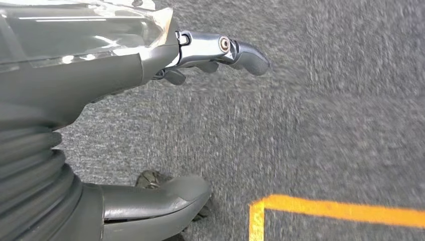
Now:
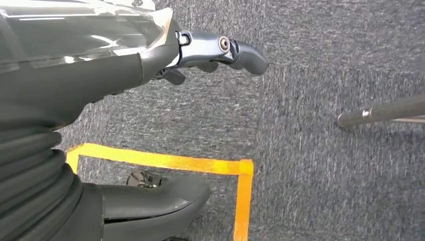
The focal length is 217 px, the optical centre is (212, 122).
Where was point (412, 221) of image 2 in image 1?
out of view
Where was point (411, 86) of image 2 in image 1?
out of view
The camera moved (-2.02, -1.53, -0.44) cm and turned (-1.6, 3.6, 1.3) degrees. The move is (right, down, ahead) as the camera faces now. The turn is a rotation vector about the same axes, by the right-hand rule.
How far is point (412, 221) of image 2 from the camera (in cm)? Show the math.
In image 1: out of view, so can't triangulate
Depth ≈ 44.9 cm
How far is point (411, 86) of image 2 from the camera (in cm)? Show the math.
In image 1: out of view, so can't triangulate
Depth ≈ 43.8 cm
